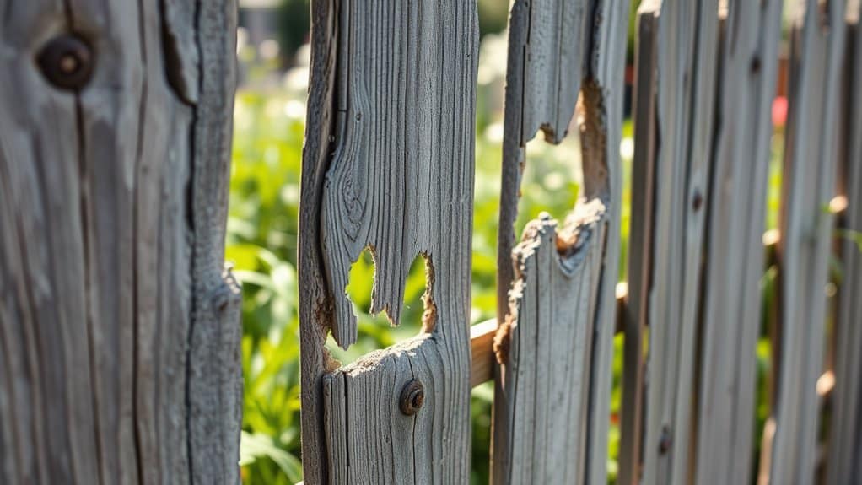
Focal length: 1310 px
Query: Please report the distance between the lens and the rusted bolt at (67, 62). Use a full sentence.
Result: The distance between the lens and the rusted bolt at (67, 62) is 0.463 m.
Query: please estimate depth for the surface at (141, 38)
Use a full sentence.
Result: The distance from the camera to the surface at (141, 38) comes out to 0.475 m.
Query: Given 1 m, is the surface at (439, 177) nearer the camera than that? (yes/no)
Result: Yes
